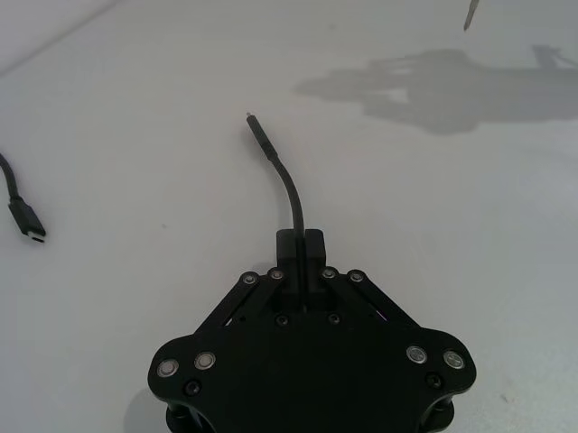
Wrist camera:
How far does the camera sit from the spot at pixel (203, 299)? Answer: Around 6.5 inches.
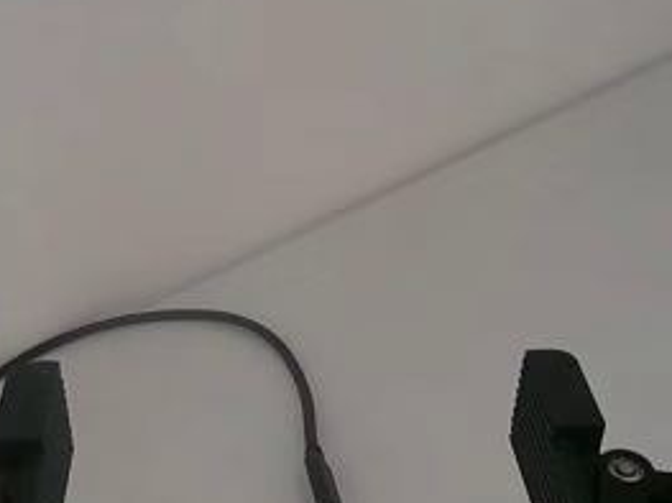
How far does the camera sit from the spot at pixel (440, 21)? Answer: Around 23.2 inches.
